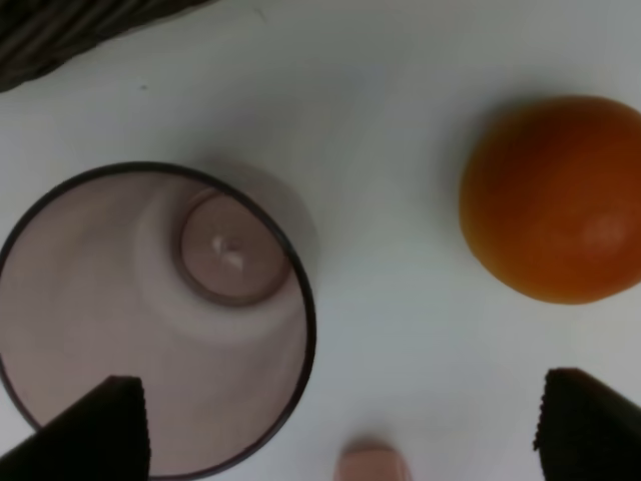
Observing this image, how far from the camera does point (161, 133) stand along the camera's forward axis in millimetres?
244

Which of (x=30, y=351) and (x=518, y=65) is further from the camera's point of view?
(x=518, y=65)

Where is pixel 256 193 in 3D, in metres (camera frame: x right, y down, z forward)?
(-0.025, -0.018, 0.248)

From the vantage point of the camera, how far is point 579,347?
24.7 centimetres

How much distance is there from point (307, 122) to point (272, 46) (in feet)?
0.103

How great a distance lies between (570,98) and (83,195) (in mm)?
159

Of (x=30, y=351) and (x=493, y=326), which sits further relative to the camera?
(x=493, y=326)

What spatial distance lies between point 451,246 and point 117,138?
0.459 ft

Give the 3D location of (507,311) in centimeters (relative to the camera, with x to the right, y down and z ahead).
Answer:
(7.6, 2.9, 24.5)

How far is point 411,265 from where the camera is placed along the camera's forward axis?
0.806 feet

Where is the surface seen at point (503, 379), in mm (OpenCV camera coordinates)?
(75, 57, 250)

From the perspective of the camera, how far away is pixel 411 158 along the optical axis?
23.7cm

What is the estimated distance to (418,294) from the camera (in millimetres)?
248

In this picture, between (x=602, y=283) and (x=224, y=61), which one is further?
(x=224, y=61)

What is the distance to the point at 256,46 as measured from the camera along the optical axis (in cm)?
23.5

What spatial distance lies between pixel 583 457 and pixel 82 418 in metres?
0.080

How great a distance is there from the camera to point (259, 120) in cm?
24.0

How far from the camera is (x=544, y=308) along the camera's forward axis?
0.802ft

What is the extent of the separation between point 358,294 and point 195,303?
0.223ft

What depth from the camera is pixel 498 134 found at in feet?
0.669

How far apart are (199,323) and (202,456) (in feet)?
0.303
